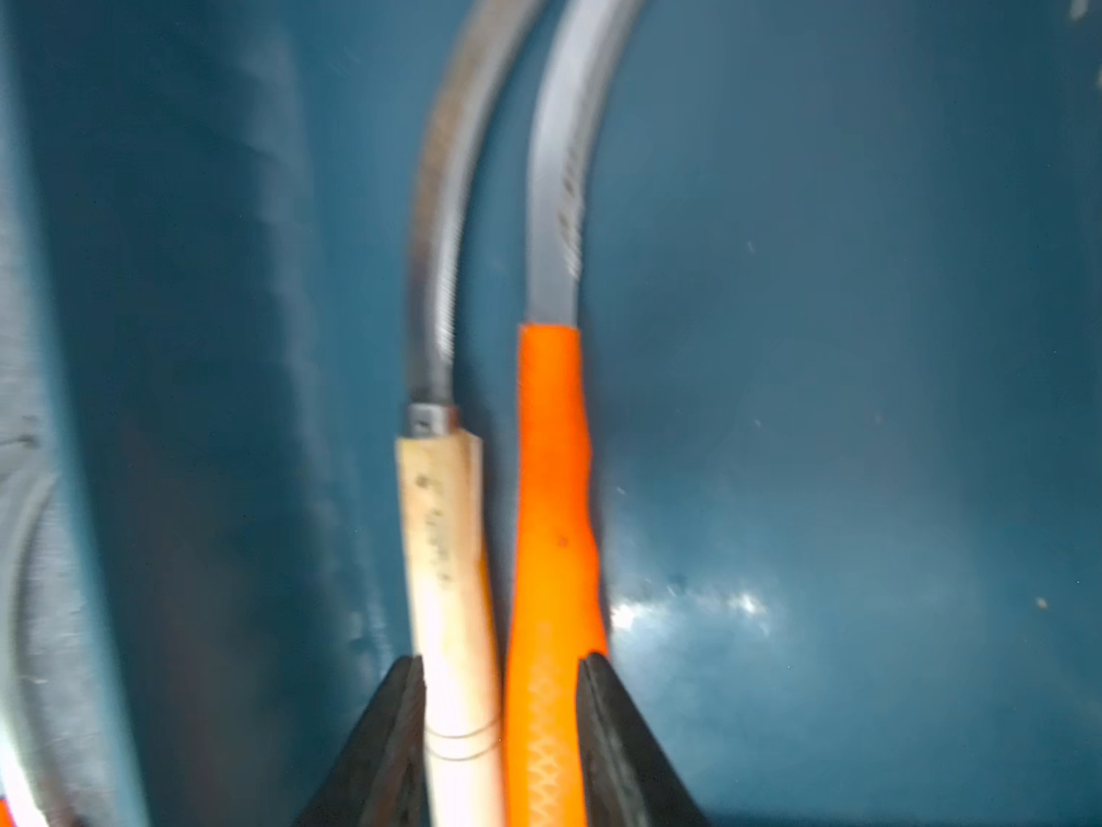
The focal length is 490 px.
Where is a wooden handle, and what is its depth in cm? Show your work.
Location: (442, 462)
Edges: (414, 641), (494, 634)
Size in pixels = sqrt((494 - 414)^2 + (641 - 634)^2) = 80 px
True size ≈ 2.2 cm
Distance = focal length * true size / size in pixels = 490 * 2.2 / 80 = 13.5 cm
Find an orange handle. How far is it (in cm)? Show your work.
Location: (559, 626)
Edges: (515, 582), (598, 586)
Size in pixels = sqrt((598 - 515)^2 + (586 - 582)^2) = 83 px
True size ≈ 2.2 cm
Distance = focal length * true size / size in pixels = 490 * 2.2 / 83 = 13.0 cm
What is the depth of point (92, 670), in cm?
10.5
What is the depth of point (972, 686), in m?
0.12
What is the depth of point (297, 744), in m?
0.14
